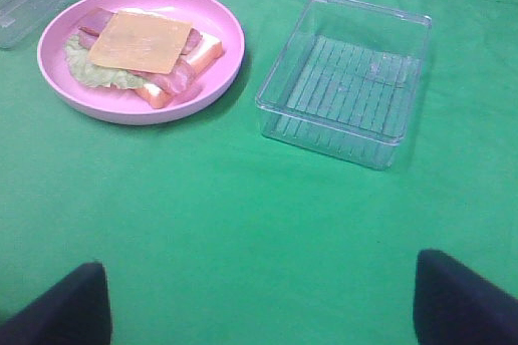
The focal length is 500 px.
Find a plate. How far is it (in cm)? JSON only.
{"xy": [124, 107], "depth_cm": 48.1}
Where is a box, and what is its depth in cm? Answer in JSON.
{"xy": [336, 95], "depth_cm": 51.3}
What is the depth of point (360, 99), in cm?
51.2
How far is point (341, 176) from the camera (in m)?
0.447
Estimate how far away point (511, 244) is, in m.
0.409
